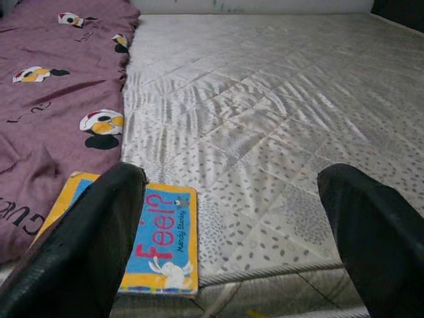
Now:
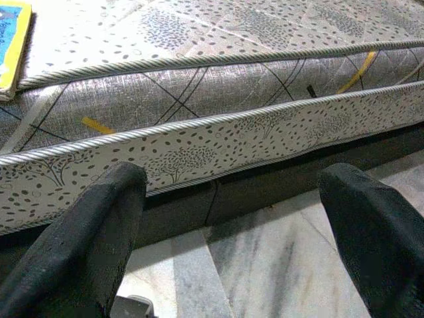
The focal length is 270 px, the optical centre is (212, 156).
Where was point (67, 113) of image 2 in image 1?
[237, 307]
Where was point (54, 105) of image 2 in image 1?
[229, 301]
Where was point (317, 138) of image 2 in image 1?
out of view
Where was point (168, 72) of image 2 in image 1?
[319, 273]
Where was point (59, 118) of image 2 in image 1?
[230, 310]
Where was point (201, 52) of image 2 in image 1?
hidden
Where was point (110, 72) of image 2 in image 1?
[272, 274]
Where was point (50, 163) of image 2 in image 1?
out of view
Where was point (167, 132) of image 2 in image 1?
out of view
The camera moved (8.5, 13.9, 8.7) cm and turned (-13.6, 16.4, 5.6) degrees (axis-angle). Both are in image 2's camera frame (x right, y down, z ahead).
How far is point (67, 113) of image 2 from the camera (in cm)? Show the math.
Same point in image 1: (237, 307)
Lens distortion: small
Without the rotation = (237, 307) rotated by (13.6, -16.4, -5.6) degrees = (171, 233)
Parallax in y = 233 - 113 = 120 px
Pixels from centre = 233 - 156 = 77 px
Depth = (focal length · move down - pixels from centre · move ahead) / parallax = (270 · 13.9 - 77 · 8.7) / 120 = (3753 - 669.9) / 120 = 3083.1 / 120 = 25.7 cm
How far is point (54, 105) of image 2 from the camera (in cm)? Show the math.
Same point in image 1: (229, 301)
Lens distortion: small
Without the rotation = (229, 301) rotated by (13.6, -16.4, -5.6) degrees = (163, 229)
Parallax in y = 229 - 105 = 124 px
Pixels from centre = 229 - 156 = 73 px
Depth = (focal length · move down - pixels from centre · move ahead) / parallax = (270 · 13.9 - 73 · 8.7) / 124 = (3753 - 635.1) / 124 = 3117.9 / 124 = 25.1 cm
